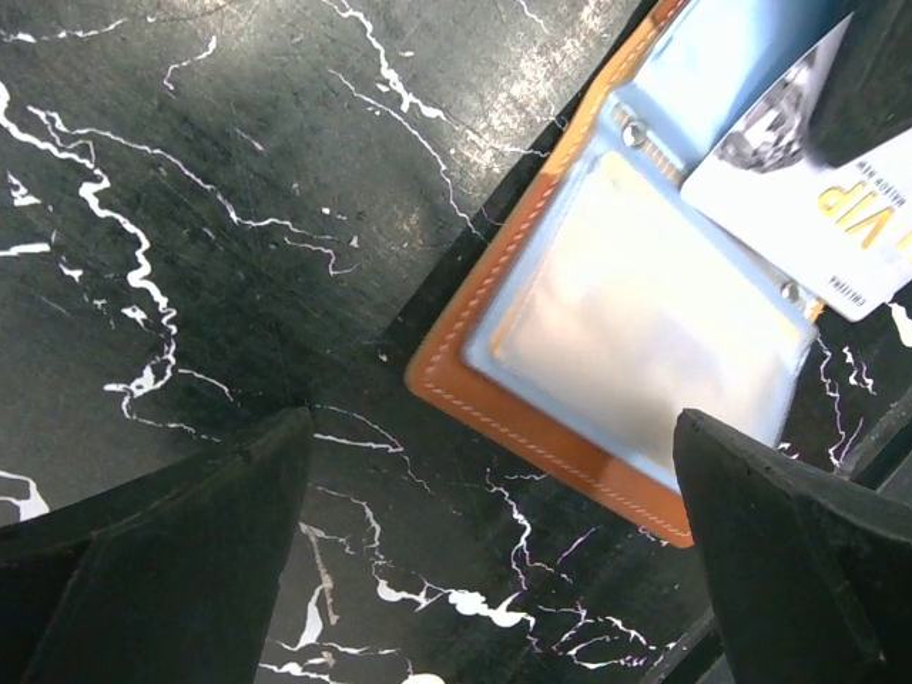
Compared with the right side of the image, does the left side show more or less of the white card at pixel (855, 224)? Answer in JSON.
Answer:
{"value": "less"}
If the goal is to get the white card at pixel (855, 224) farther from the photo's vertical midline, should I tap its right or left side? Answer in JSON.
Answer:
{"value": "left"}
